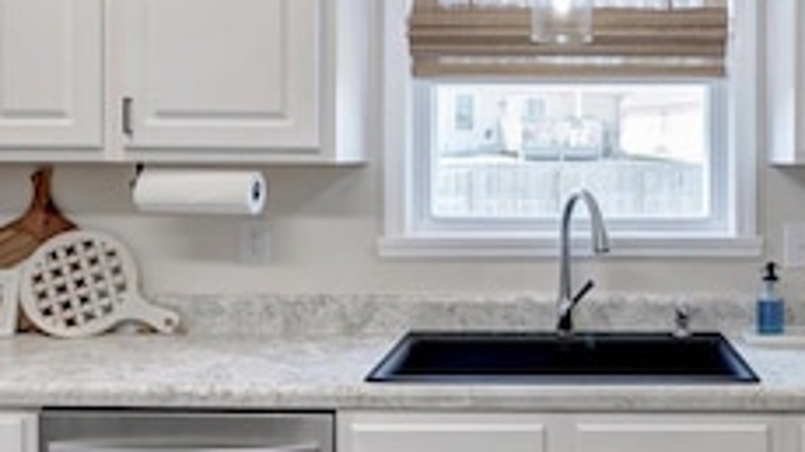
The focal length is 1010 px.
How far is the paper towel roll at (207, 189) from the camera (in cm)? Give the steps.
Endpoints: (131, 190), (267, 193)
Real span ≈ 34.3 cm
Span in the image = √((267 − 131)² + (193 − 190)²) = 136 px
Depth = focal length × real span / span in the image = 1010 × 34.3 / 136 = 254.7 cm
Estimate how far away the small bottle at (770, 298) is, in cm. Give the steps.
Endpoints: (770, 261), (770, 335)
Real span ≈ 19.3 cm
Span in the image = 335 − 261 = 74 px
Depth = focal length × real span / span in the image = 1010 × 19.3 / 74 = 263.4 cm
